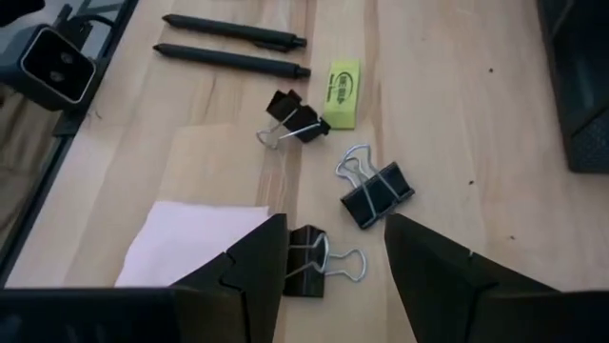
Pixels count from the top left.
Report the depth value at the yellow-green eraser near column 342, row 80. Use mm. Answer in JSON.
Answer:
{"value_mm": 199}
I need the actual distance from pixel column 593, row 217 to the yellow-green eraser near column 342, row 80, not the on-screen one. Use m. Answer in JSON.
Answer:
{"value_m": 0.147}
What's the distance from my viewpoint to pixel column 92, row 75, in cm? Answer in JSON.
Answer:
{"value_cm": 25.2}
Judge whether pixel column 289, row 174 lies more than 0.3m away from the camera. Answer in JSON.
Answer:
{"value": false}
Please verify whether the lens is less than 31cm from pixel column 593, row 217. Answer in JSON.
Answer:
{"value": true}
